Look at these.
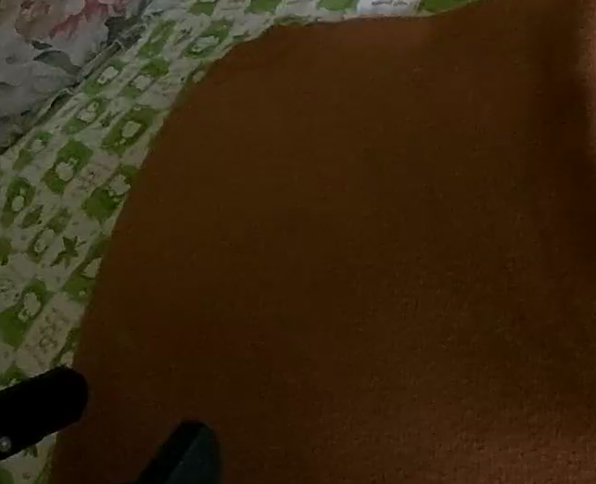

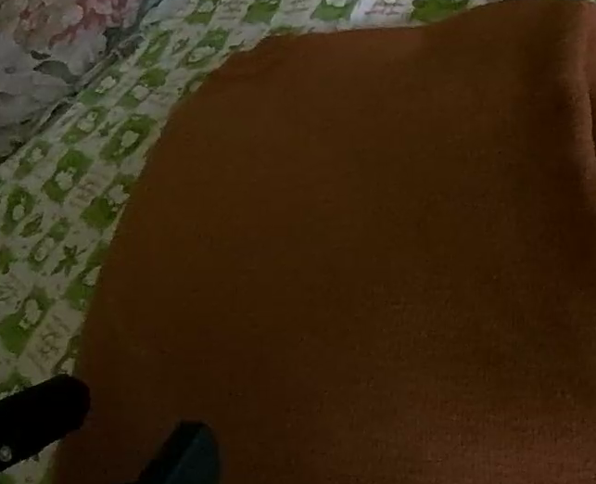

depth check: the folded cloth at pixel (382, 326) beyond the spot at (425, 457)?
Yes
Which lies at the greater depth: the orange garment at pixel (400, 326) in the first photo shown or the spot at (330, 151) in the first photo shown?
The spot at (330, 151) in the first photo shown
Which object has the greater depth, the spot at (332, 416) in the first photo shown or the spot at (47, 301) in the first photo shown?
The spot at (47, 301) in the first photo shown
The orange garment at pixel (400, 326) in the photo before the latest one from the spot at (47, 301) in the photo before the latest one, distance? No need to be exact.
27 centimetres
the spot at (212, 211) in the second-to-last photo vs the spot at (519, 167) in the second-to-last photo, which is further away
The spot at (212, 211) in the second-to-last photo
